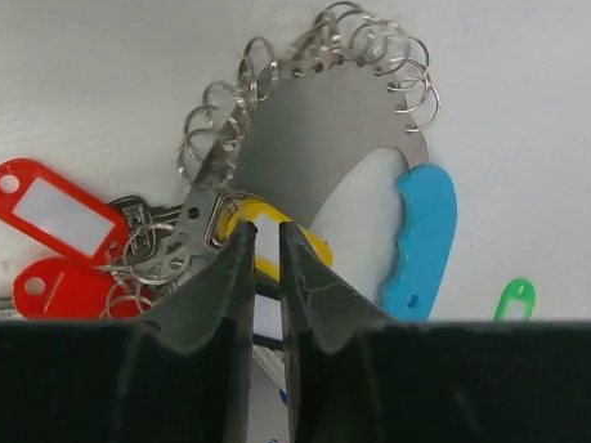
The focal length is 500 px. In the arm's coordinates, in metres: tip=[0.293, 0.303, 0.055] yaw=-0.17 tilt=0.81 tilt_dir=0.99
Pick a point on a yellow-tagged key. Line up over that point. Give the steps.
Yellow-tagged key: at (253, 210)
Where the gripper would land: (228, 205)
Offset right in the image ≈ 0.009 m
Offset up in the image ≈ -0.003 m
Image right, in the arm's axes = (cos(yaw), sin(yaw)) = (cos(-0.17), sin(-0.17)) = (0.986, -0.169)
Image up, in the arm's axes = (-sin(yaw), cos(yaw)) = (0.169, 0.986)
Move = offset right * image right + offset up * image up = 0.009 * (0.986, -0.169) + (-0.003) * (0.169, 0.986) = (0.008, -0.004) m
New position = tip + move = (0.293, 0.303) + (0.008, -0.004) = (0.301, 0.299) m
Distance to move = sqrt(0.008^2 + (-0.004)^2) = 0.009 m
Already lined up (within 0.02 m)? 0.009 < 0.02, so yes
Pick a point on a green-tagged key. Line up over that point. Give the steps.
Green-tagged key: at (515, 307)
Where the gripper would land: (228, 205)
Offset right in the image ≈ 0.155 m
Offset up in the image ≈ -0.068 m
Image right, in the arm's axes = (cos(yaw), sin(yaw)) = (cos(-0.17), sin(-0.17)) = (0.986, -0.169)
Image up, in the arm's axes = (-sin(yaw), cos(yaw)) = (0.169, 0.986)
Move = offset right * image right + offset up * image up = 0.155 * (0.986, -0.169) + (-0.068) * (0.169, 0.986) = (0.141, -0.093) m
New position = tip + move = (0.293, 0.303) + (0.141, -0.093) = (0.434, 0.210) m
Distance to move = sqrt(0.141^2 + (-0.093)^2) = 0.169 m
Already lined up (within 0.02 m)? 0.169 >= 0.02, so no
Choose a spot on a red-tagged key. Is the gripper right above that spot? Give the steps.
Red-tagged key: at (30, 197)
Where the gripper would land: (228, 205)
Offset right in the image ≈ -0.066 m
Offset up in the image ≈ 0.006 m
Image right, in the arm's axes = (cos(yaw), sin(yaw)) = (cos(-0.17), sin(-0.17)) = (0.986, -0.169)
Image up, in the arm's axes = (-sin(yaw), cos(yaw)) = (0.169, 0.986)
Move = offset right * image right + offset up * image up = -0.066 * (0.986, -0.169) + 0.006 * (0.169, 0.986) = (-0.064, 0.017) m
New position = tip + move = (0.293, 0.303) + (-0.064, 0.017) = (0.229, 0.320) m
Distance to move = sqrt((-0.064)^2 + 0.017^2) = 0.066 m
Lined up (within 0.02 m)? 0.066 >= 0.02, so no
